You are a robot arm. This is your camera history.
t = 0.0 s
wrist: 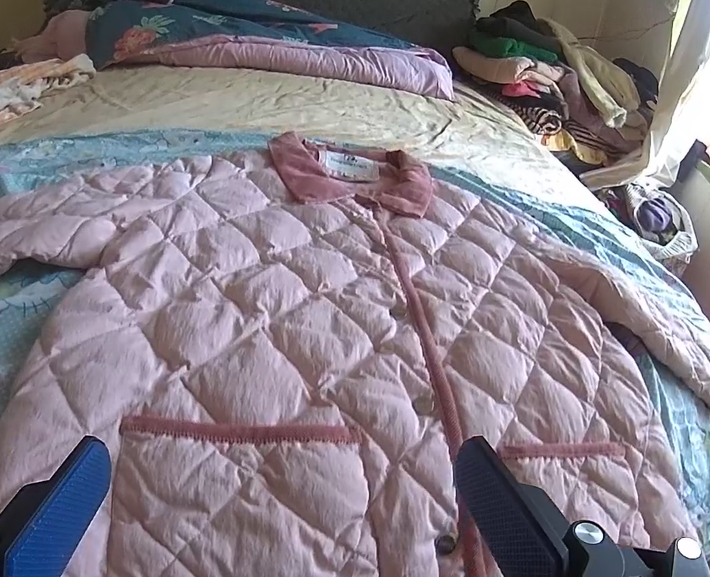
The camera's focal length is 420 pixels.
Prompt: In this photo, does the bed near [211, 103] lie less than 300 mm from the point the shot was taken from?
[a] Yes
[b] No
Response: [b] No

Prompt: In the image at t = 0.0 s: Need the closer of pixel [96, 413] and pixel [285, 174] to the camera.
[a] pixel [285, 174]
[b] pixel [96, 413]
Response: [b] pixel [96, 413]

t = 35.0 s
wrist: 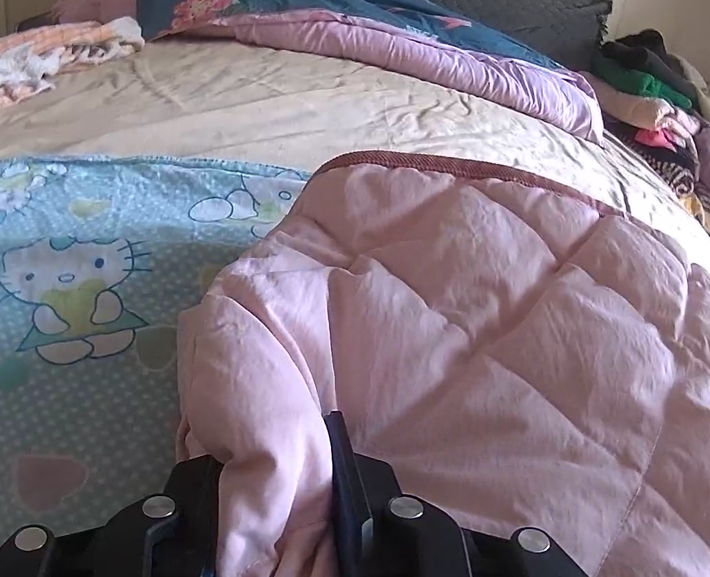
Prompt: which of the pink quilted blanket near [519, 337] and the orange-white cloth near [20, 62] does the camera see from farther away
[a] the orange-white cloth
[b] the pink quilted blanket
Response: [a] the orange-white cloth

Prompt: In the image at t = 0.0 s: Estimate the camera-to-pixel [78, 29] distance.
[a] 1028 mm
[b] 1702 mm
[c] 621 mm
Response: [a] 1028 mm

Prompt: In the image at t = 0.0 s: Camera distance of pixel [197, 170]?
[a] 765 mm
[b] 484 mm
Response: [b] 484 mm

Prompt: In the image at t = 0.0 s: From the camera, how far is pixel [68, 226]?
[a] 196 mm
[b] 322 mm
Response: [b] 322 mm

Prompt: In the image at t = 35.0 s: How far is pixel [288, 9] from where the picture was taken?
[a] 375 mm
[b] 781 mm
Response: [b] 781 mm

